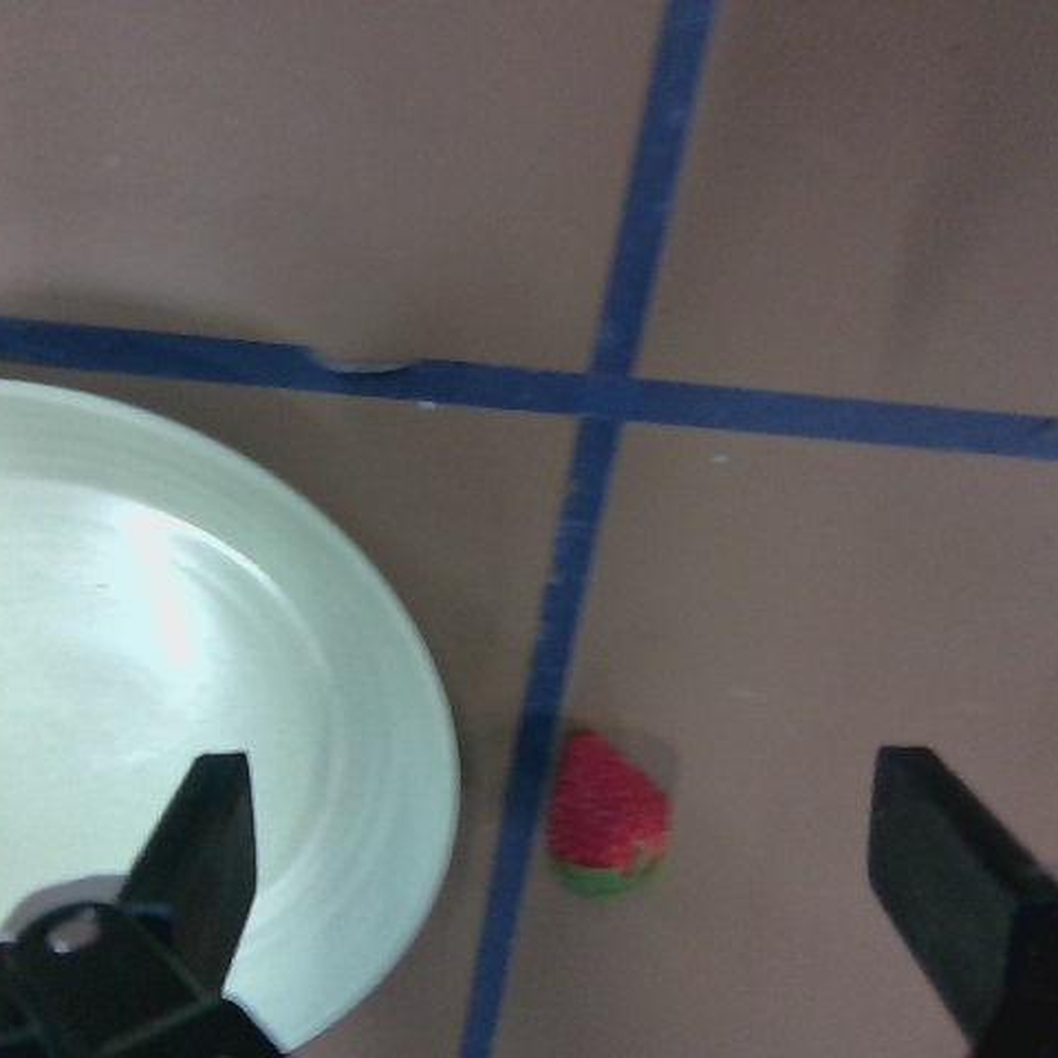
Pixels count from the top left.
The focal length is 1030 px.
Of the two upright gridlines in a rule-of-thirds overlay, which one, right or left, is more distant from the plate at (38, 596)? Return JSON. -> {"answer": "right"}
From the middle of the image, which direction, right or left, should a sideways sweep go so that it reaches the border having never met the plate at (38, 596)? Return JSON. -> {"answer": "right"}
